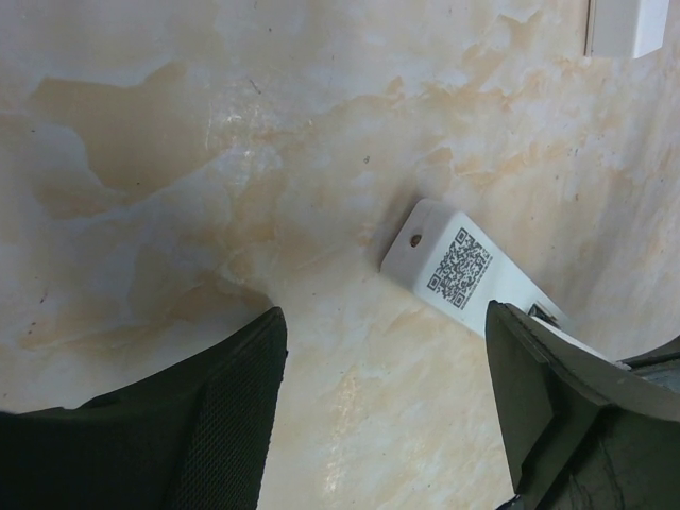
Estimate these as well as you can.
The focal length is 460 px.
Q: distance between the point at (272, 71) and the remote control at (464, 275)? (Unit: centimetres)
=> 9.9 centimetres
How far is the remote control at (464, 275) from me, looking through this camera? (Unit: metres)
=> 0.173 metres
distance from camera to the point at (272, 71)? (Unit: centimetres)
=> 12.7 centimetres
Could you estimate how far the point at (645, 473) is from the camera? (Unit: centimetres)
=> 5.7 centimetres
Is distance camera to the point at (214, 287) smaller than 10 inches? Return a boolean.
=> true
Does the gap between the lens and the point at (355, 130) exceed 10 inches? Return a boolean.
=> false
